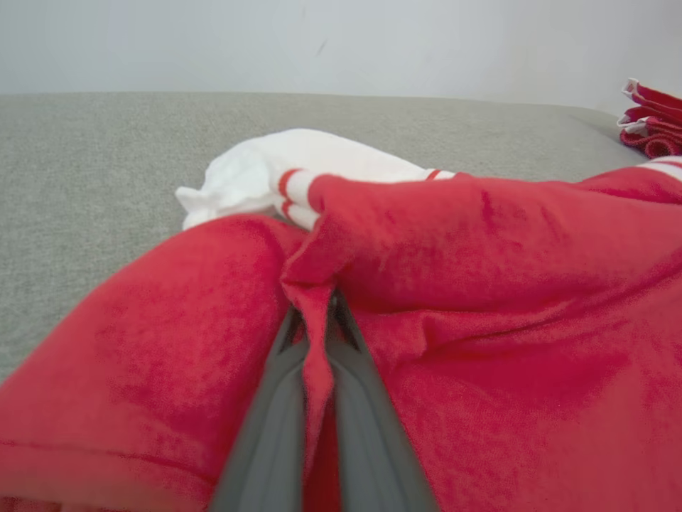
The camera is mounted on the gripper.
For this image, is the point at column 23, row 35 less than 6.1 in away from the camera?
no

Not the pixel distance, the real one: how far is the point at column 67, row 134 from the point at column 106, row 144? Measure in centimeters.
~3.1 cm

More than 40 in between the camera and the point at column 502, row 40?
no

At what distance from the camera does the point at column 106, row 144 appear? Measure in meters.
~0.191 m

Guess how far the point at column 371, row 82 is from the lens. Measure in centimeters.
~49.7 cm

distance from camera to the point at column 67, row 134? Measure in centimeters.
~19.3 cm

